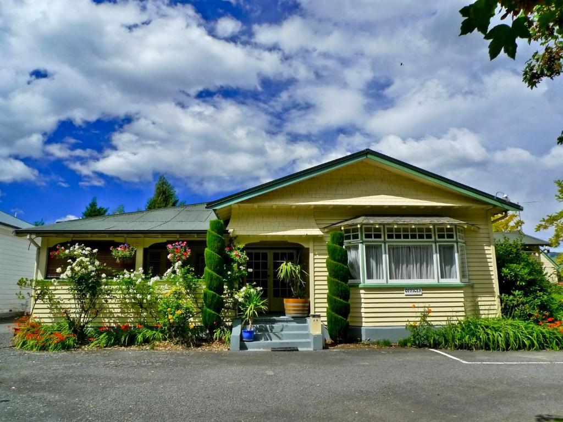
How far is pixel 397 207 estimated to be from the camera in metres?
11.7

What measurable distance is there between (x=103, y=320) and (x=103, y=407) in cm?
599

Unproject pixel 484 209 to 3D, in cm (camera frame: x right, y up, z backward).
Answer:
(615, 6, -1198)

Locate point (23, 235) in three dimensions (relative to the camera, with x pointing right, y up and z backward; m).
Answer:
(-7.75, -0.73, -11.84)

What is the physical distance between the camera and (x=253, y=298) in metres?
10.4

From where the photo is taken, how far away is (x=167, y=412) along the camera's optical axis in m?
5.08

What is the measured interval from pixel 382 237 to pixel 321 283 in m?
2.17

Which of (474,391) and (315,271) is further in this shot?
(315,271)

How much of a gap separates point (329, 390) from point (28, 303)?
16.2 meters

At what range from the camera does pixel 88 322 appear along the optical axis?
10.2 meters

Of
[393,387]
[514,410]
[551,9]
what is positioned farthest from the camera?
[393,387]

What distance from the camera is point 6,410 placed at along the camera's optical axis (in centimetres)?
511

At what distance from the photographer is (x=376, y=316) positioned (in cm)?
1057

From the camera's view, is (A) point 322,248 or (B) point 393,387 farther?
(A) point 322,248

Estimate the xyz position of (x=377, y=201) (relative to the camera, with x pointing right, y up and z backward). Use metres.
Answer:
(2.81, 0.28, -11.51)

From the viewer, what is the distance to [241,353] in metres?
9.17

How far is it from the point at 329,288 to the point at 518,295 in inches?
216

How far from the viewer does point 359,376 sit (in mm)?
7023

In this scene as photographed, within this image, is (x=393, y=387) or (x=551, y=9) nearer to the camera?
(x=551, y=9)

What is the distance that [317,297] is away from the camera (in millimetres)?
11273

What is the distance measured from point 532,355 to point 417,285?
116 inches

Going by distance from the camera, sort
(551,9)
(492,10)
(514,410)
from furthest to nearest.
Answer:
(514,410), (551,9), (492,10)

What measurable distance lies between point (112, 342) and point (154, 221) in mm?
4589
